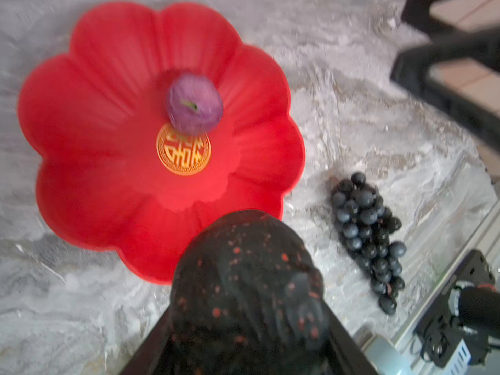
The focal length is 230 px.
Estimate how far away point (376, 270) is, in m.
0.289
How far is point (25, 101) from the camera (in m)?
0.177
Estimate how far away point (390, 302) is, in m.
0.306
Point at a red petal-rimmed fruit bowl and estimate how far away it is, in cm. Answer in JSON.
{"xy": [137, 183], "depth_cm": 24.1}
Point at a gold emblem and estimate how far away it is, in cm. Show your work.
Position in the image: (185, 151)
Endpoints: (157, 144), (209, 159)
Span in the image = √((209 − 157)² + (159 − 144)²) = 54 px
Real span ≈ 5.9 cm
Depth = focal length × real span / span in the image = 230 × 5.9 / 54 = 25.1 cm
